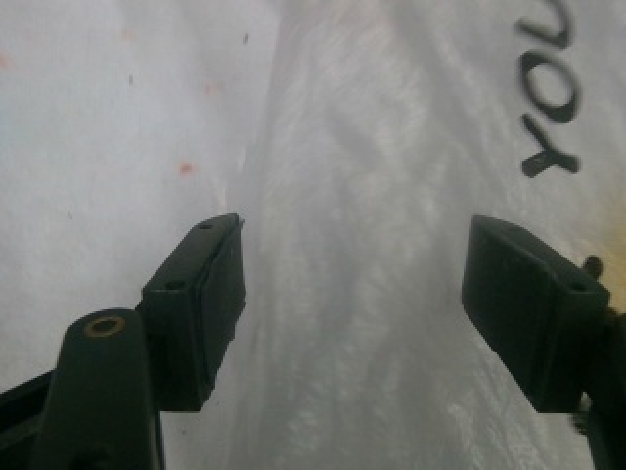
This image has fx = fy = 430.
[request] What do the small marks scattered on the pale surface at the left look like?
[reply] They are small orange-red and dark specks.
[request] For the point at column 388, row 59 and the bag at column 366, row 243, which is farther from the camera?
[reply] the point at column 388, row 59
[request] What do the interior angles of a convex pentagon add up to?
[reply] They add up to 540 degrees.
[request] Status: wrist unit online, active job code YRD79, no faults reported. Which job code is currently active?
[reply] Job code YRD79
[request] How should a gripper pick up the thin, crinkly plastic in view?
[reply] Pinch a loose fold gently and lift slowly so the plastic doesn't tear or slip.
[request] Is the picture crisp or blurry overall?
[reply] Blurry
